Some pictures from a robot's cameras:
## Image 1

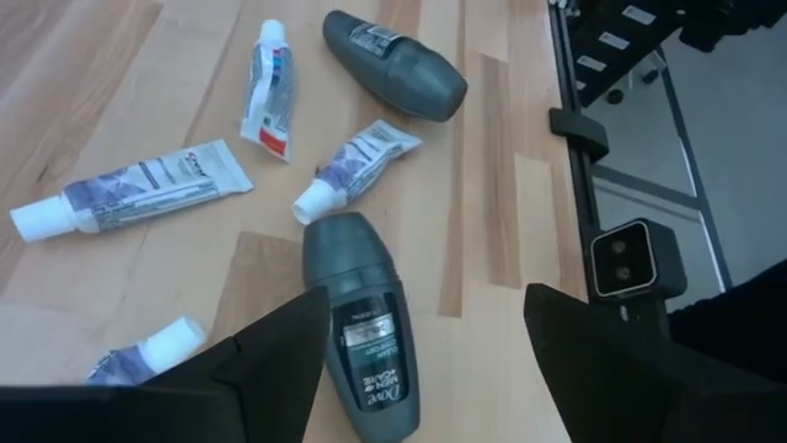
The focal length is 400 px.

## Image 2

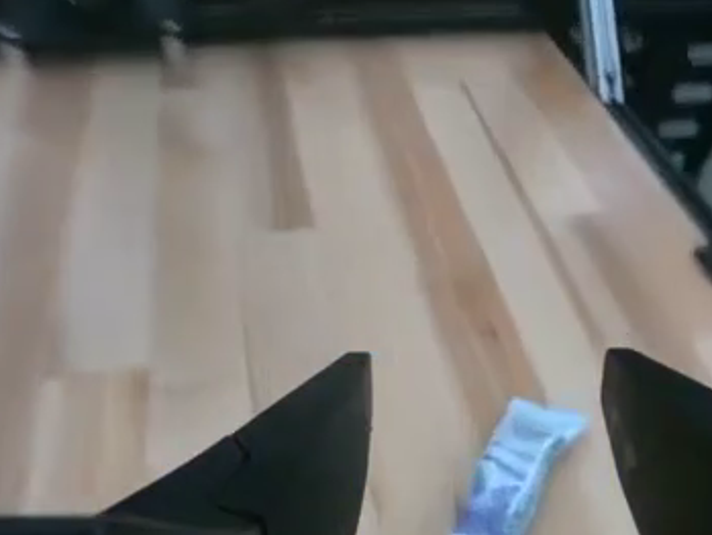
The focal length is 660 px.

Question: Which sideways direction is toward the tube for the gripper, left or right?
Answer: right

